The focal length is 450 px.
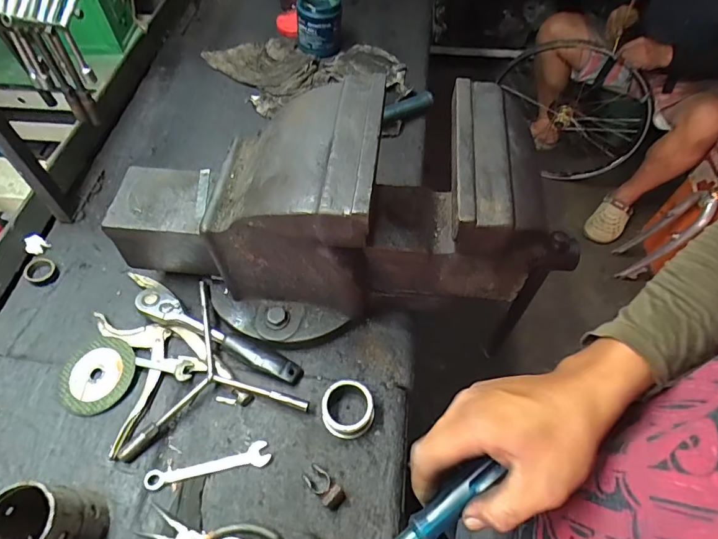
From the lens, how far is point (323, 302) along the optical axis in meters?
0.59

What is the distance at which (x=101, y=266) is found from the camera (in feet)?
2.28

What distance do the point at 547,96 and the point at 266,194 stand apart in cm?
179.6

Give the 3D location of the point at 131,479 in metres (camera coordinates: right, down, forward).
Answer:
(-0.265, 0.245, 0.522)

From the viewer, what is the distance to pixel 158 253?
1.904 feet

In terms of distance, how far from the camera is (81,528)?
447 millimetres

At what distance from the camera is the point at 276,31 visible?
3.495ft

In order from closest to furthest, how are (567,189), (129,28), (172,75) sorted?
(172,75) → (129,28) → (567,189)

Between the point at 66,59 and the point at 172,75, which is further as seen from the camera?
the point at 172,75

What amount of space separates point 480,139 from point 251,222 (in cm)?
23.8

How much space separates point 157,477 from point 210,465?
0.196 feet

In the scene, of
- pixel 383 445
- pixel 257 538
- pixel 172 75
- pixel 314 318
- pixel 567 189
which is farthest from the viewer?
pixel 567 189

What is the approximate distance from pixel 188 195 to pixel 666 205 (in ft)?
5.37

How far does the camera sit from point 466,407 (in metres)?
0.30

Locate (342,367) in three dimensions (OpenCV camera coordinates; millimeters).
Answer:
(-22, 129, 593)

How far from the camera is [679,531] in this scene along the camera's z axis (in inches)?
9.12

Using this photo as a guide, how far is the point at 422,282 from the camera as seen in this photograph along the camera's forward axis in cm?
56.6

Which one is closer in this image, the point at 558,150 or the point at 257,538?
the point at 257,538

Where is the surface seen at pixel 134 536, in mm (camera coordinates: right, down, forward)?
(-247, 294, 493)

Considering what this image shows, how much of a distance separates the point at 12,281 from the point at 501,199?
69.4 cm

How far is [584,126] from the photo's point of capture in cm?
169.3

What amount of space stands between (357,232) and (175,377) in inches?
12.89
